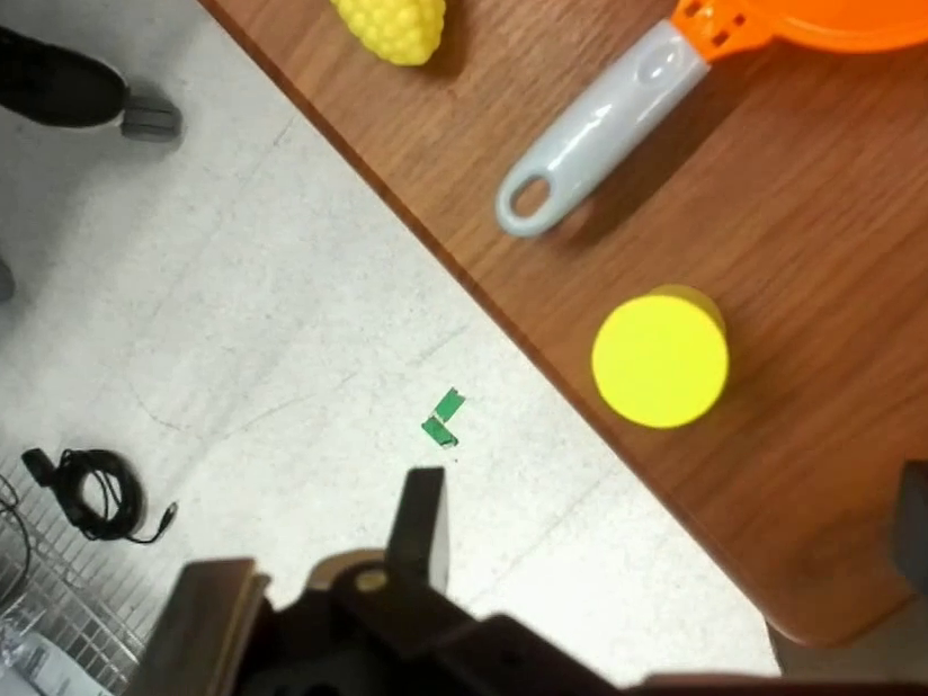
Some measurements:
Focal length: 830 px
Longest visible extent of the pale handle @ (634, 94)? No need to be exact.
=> 64 mm.
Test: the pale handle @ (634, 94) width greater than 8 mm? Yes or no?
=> Yes.
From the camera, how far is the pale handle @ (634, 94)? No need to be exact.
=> 202 mm.
